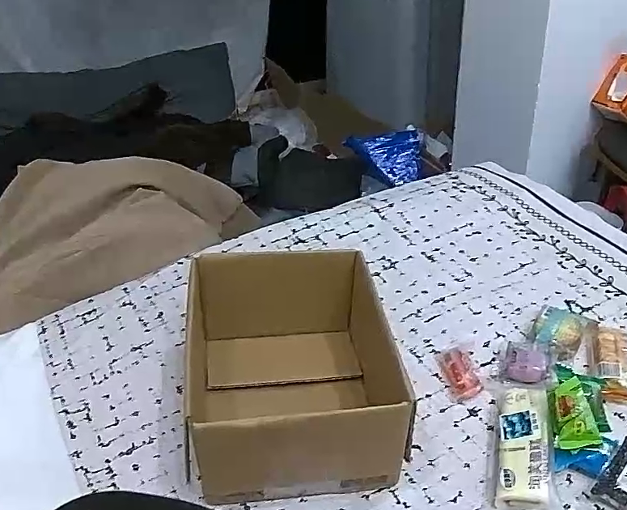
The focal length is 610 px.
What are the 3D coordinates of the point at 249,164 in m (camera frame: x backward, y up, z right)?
(-1.663, 0.253, -0.179)

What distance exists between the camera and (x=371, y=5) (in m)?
1.642

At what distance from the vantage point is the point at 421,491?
0.441m

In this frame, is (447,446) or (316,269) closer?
(447,446)

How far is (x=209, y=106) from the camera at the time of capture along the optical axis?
2097 millimetres

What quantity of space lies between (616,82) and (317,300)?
0.941 m

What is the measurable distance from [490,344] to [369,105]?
1363 millimetres

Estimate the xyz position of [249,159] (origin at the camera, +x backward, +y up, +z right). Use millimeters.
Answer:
(-1675, 271, -181)

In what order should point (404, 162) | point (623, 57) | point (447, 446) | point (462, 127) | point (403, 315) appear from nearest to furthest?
point (447, 446) < point (403, 315) < point (623, 57) < point (462, 127) < point (404, 162)

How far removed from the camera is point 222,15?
2.056 m

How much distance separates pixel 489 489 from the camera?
17.06 inches

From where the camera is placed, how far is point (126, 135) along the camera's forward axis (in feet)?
5.622

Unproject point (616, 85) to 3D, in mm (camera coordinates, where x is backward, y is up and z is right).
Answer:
(-1134, 388, 620)

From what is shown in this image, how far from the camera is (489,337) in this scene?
0.573 meters

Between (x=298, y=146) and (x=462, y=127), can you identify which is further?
(x=298, y=146)

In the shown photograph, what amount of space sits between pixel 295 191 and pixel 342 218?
928 mm

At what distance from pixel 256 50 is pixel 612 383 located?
6.485 ft

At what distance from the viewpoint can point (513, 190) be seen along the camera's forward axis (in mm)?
805

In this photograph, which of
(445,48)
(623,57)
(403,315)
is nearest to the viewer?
(403,315)

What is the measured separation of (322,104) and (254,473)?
1.763 meters

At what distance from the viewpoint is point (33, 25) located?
5.700ft

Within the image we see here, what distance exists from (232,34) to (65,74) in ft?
2.011
